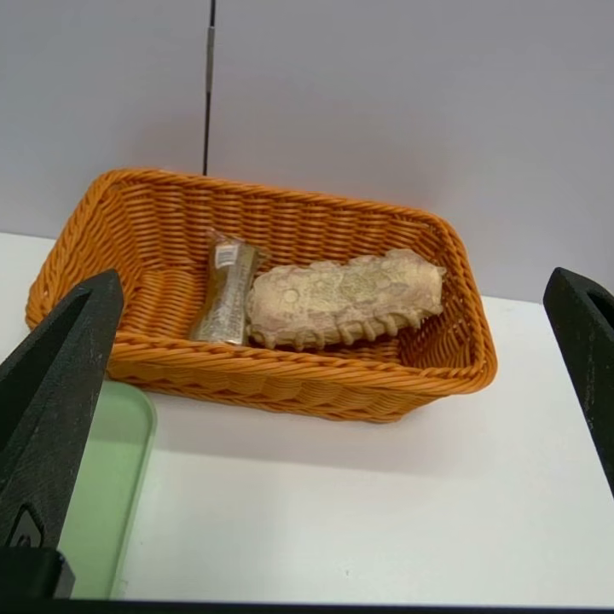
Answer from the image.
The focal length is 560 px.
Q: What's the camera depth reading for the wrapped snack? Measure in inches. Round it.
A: Estimated at 16 inches.
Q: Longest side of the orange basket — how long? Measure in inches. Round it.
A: Looks like 12 inches.
